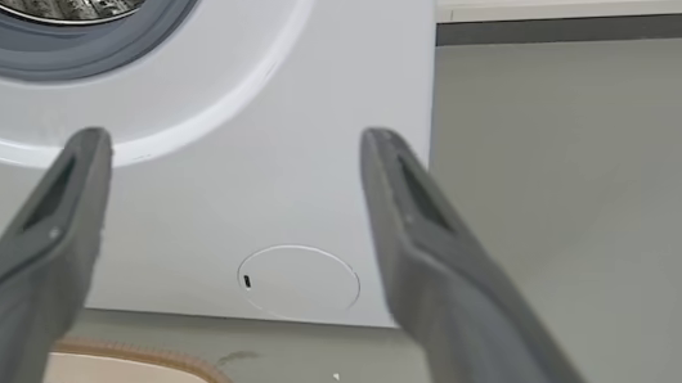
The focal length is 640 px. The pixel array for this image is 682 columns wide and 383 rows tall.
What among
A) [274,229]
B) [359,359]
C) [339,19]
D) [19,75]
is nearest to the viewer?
[339,19]

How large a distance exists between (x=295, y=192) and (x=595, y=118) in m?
0.570

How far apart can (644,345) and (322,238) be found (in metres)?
0.338

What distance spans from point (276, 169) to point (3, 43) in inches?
9.93

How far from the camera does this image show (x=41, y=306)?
79 mm

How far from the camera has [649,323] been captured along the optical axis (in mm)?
706

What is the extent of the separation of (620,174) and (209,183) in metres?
0.563

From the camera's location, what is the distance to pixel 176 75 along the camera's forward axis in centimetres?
48.5

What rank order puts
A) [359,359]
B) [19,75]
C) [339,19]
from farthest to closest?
1. [359,359]
2. [19,75]
3. [339,19]

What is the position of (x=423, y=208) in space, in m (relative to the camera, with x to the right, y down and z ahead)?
(0.012, 0.002, 0.101)

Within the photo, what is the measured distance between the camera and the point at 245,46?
0.466m

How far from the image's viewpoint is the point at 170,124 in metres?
0.514

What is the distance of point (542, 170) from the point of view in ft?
2.876

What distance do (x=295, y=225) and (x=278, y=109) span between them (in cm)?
12.7

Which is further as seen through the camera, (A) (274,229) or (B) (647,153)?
(B) (647,153)

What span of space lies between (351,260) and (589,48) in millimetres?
693

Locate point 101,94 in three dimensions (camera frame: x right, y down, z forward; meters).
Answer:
(-0.199, -0.080, 0.501)

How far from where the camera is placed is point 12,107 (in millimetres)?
511

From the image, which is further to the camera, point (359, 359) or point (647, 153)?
point (647, 153)

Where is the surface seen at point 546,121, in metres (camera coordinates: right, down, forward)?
(0.282, -0.102, 0.950)

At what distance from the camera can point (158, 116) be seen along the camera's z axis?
0.511m

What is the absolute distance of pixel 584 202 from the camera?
2.731 feet

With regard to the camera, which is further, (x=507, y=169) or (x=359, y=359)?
(x=507, y=169)
